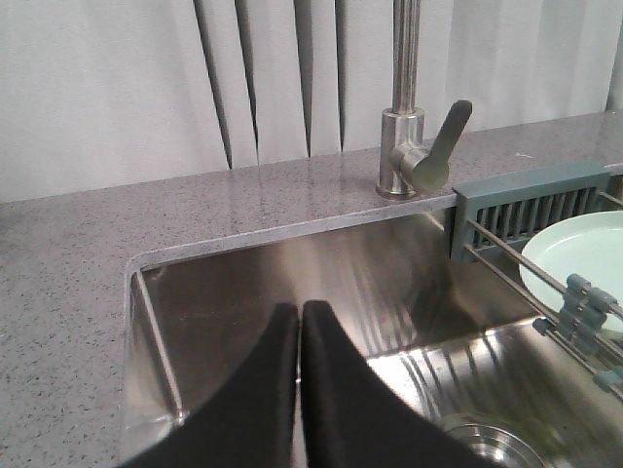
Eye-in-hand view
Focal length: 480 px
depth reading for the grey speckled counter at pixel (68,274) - 42.7 cm
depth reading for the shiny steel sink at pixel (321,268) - 51.7 cm
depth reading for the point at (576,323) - 39.9 cm
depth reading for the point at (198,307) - 48.8 cm
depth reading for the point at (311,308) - 11.1 cm
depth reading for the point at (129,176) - 60.6 cm
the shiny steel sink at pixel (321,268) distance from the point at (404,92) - 20.4 cm
